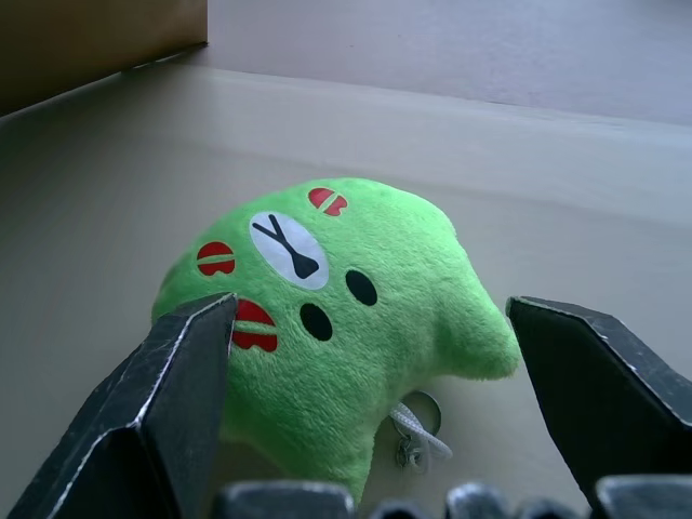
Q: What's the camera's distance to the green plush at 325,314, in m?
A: 0.112 m
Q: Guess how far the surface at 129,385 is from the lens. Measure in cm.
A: 6.3 cm
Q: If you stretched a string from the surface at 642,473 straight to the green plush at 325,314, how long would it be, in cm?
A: 7.2 cm
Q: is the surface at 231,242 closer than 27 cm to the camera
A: yes
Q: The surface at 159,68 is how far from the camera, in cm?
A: 23.6 cm
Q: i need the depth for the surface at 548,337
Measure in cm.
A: 8.7 cm
